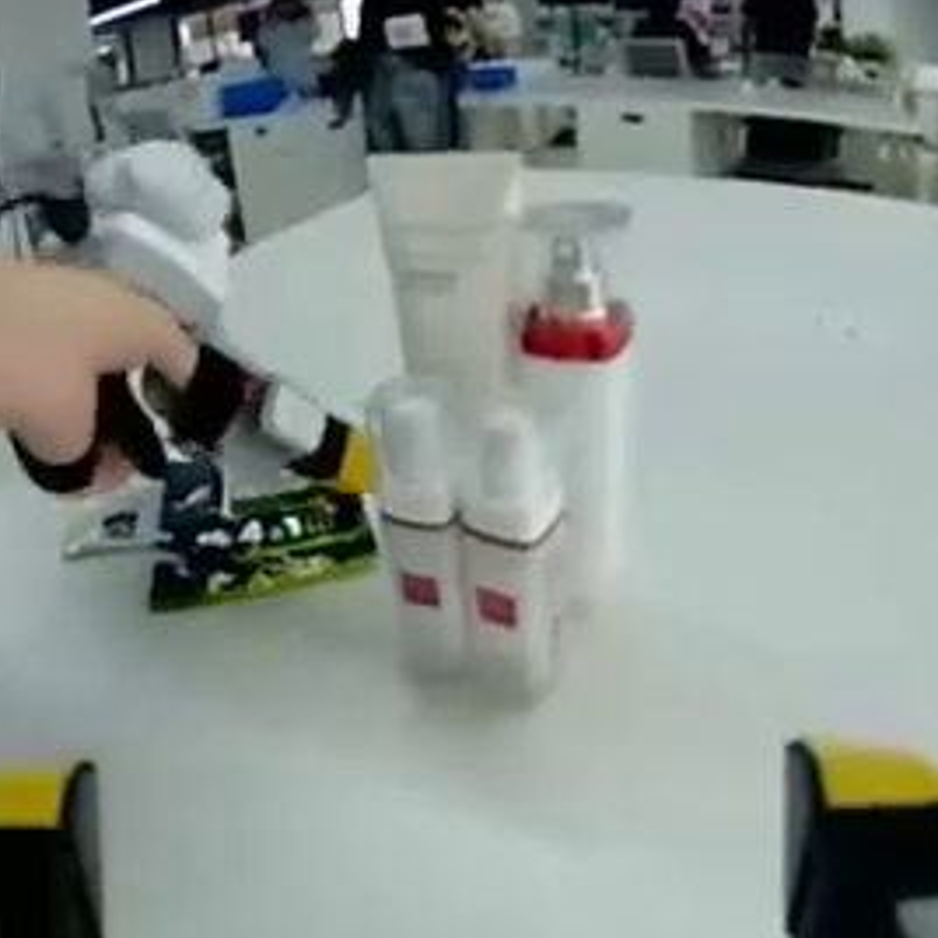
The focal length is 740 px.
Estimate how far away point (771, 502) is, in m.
0.353
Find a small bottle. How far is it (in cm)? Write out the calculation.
Location: (512, 498)
Opposite edges: (463, 554), (558, 554)
Size in the image = 558 - 463 = 95 px
True size ≈ 3.0 cm
Depth = focal length * true size / size in the image = 740 * 3.0 / 95 = 23.4 cm
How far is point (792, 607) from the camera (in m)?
0.288
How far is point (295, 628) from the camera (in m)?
0.313
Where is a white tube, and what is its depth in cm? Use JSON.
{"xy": [442, 201], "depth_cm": 25.1}
